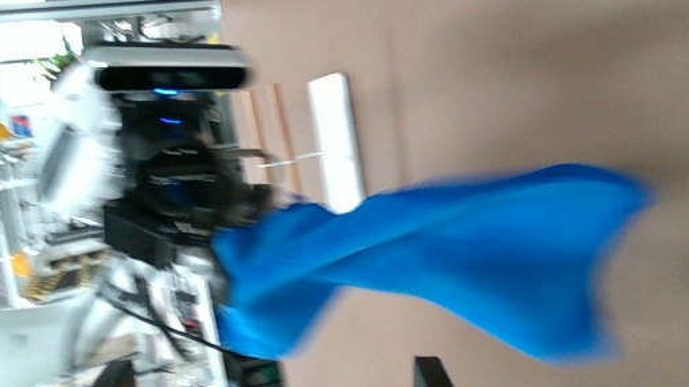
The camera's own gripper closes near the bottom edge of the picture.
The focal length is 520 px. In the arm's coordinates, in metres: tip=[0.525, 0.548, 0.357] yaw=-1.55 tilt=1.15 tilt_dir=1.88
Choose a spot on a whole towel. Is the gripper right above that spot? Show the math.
Whole towel: at (508, 253)
Going straight down, the gripper lands: right of the image
Error right in the image ≈ -0.064 m
Error up in the image ≈ -0.032 m
Image right, in the arm's axes = (cos(yaw), sin(yaw)) = (cos(-1.55), sin(-1.55)) = (0.021, -1.000)
Image up, in the arm's axes = (-sin(yaw), cos(yaw)) = (1.000, 0.021)
Move = error right · image right + error up · image up = -0.064 · (0.021, -1.000) + (-0.032) · (1.000, 0.021) = (-0.033, 0.063) m
Goal = tip + move = (0.525, 0.548) + (-0.033, 0.063) = (0.492, 0.611) m
Length of the move = √((-0.033)² + 0.063²) = 0.071 m
Lined up (within 0.02 m)? 0.071 ≥ 0.02, so no
